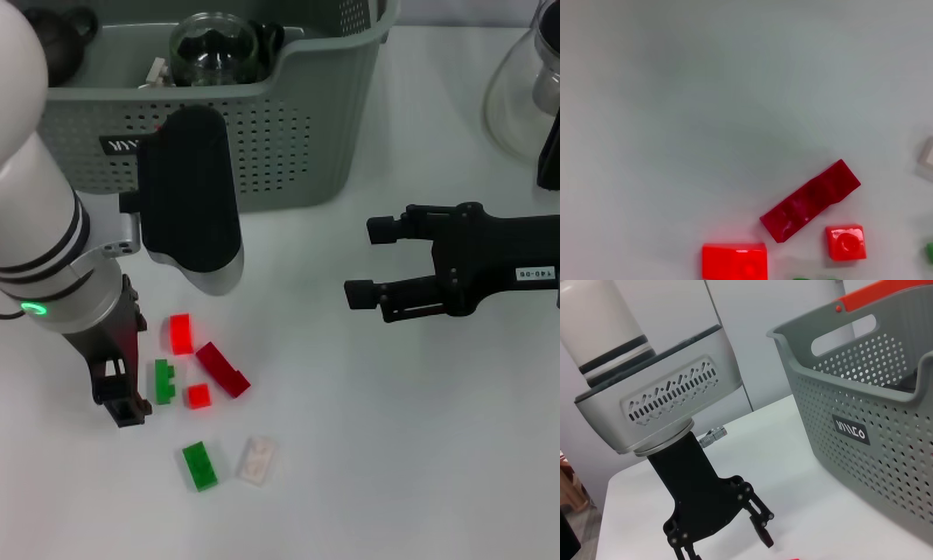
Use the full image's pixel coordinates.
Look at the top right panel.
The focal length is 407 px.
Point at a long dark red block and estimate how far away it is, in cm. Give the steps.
Pixel: (811, 200)
Opposite edges: (768, 231), (851, 171)
Apparent span = √((851 − 768)² + (231 − 171)²) = 102 px
Physical span ≈ 5.0 cm
Distance = focal length × physical span ÷ apparent span = 407 × 5.0 ÷ 102 = 20.0 cm
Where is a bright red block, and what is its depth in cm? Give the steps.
Pixel: (734, 263)
Opposite edges: (701, 263), (768, 263)
Apparent span = 768 − 701 = 67 px
Physical span ≈ 3.3 cm
Distance = focal length × physical span ÷ apparent span = 407 × 3.3 ÷ 67 = 20.0 cm
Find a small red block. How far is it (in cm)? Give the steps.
Pixel: (846, 241)
Opposite edges: (827, 245), (864, 240)
Apparent span = √((864 − 827)² + (245 − 240)²) = 37 px
Physical span ≈ 1.7 cm
Distance = focal length × physical span ÷ apparent span = 407 × 1.7 ÷ 37 = 18.7 cm
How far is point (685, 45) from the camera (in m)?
0.223
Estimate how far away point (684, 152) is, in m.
0.216
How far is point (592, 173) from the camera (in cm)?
21.8
